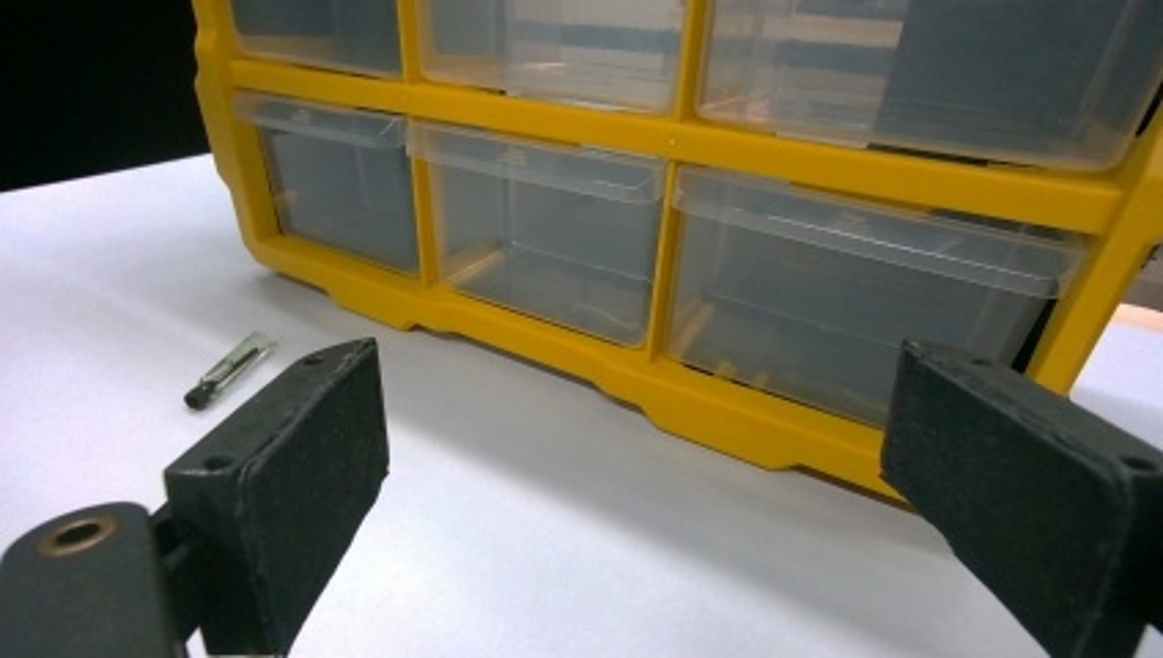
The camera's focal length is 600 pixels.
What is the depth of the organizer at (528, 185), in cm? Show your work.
Actual size ≈ 38.2 cm
Edge pixels: (250, 248), (1150, 248)
Size in the image = 1150 - 250 = 900 px
Depth = focal length · actual size / size in the image = 600 · 38.2 / 900 = 25.5 cm
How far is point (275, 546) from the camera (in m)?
0.07
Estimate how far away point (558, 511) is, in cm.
20.5
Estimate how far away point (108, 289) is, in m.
0.33
